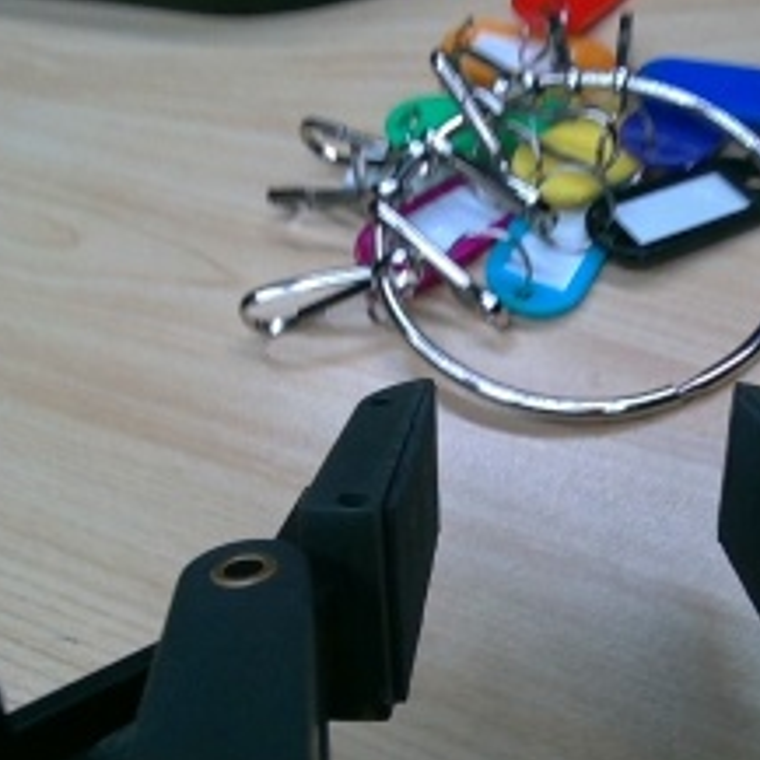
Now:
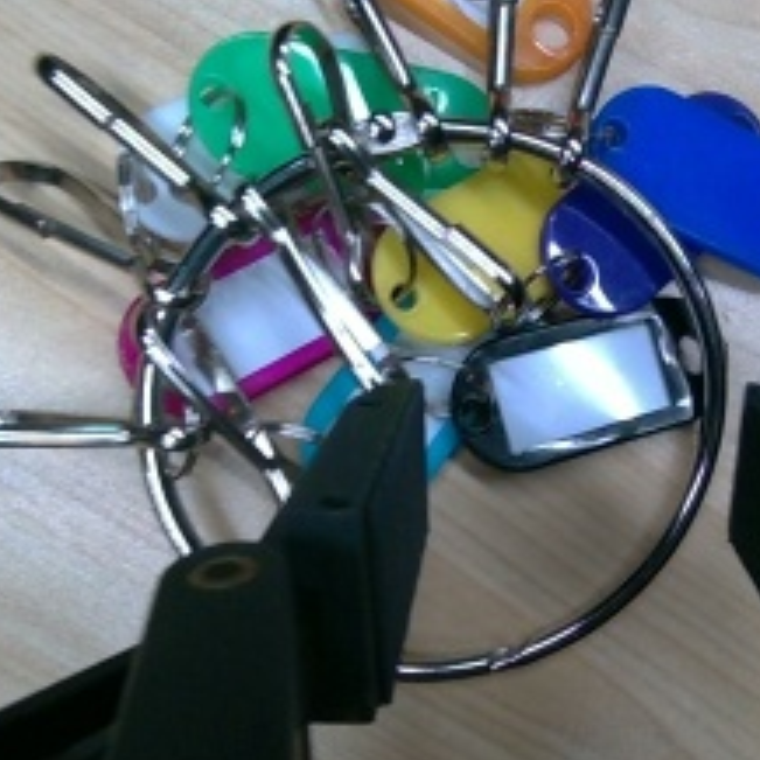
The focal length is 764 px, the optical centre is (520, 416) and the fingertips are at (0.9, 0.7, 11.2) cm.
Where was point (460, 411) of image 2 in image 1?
[598, 232]
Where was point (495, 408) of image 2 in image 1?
[623, 230]
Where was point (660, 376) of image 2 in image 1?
[738, 194]
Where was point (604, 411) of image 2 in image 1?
[704, 218]
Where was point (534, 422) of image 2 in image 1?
[654, 231]
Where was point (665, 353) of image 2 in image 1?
[738, 184]
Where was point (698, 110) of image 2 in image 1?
[701, 56]
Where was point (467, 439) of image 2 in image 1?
[609, 250]
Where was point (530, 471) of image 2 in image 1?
[661, 265]
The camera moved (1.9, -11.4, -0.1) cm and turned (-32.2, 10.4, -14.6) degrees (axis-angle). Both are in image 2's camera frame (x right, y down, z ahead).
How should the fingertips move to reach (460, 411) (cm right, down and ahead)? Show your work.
In image 1: (598, 232)
Lens distortion: small
With the camera's turn undone = (598, 232) rotated by (32.2, -10.4, 14.6) degrees = (589, -336)
Parallax in y = -336 - 411 = -747 px
Pixels from centre = -336 - 416 = -752 px
Depth = (focal length * move down - pixels from centre * move ahead) / parallax = (764 * (-11.4) - (-752) * (-0.1)) / (-747) = (-8709.6 - 75.2) / (-747) = -8784.8 / (-747) = 11.8 cm
Right of the camera = (x - centre x) * depth / focal length = (460 - 520) * 11.8 / 764 = -0.9 cm
Down from the camera = (y - centre y) * depth / focal length = (411 - 416) * 11.8 / 764 = -0.1 cm
Offset = (right, down, depth) - fingertips = (-0.9, -0.1, 11.8) - (0.9, 0.7, 11.2) = (-1.8, -0.8, 0.6) cm
Between the fingers? maybe
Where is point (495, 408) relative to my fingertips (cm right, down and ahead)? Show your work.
In image 1: (623, 230)
Lens distortion: small
With the camera's turn undone = (623, 230) rotated by (32.2, -10.4, 14.6) degrees = (621, -325)
Parallax in y = -325 - 408 = -733 px
Pixels from centre = -325 - 416 = -741 px
Depth = (focal length * move down - pixels from centre * move ahead) / parallax = (764 * (-11.4) - (-741) * (-0.1)) / (-733) = (-8709.6 - 74.1) / (-733) = -8783.7 / (-733) = 12.0 cm
Right of the camera = (x - centre x) * depth / focal length = (495 - 520) * 12.0 / 764 = -0.4 cm
Down from the camera = (y - centre y) * depth / focal length = (408 - 416) * 12.0 / 764 = -0.1 cm
Offset = (right, down, depth) - fingertips = (-0.4, -0.1, 12.0) - (0.9, 0.7, 11.2) = (-1.3, -0.8, 0.8) cm
Between the fingers? maybe
